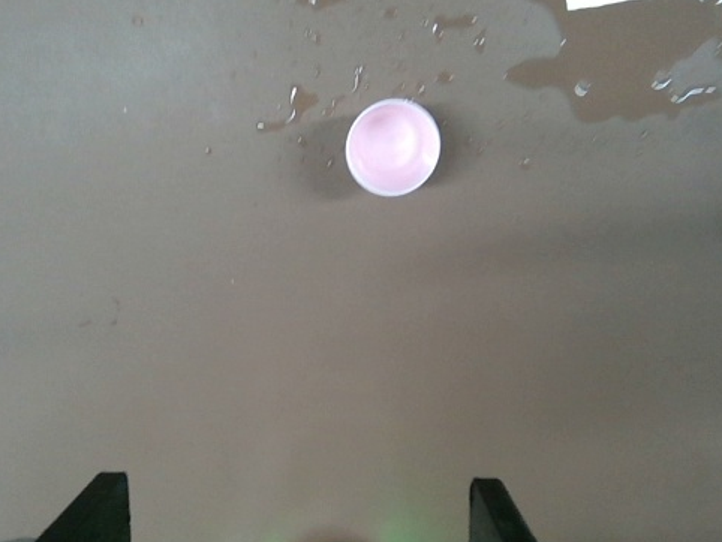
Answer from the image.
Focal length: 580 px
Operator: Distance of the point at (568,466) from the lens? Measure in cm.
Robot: ~67.2 centimetres
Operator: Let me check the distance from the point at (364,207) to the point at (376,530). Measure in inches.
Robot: ~15.7 inches
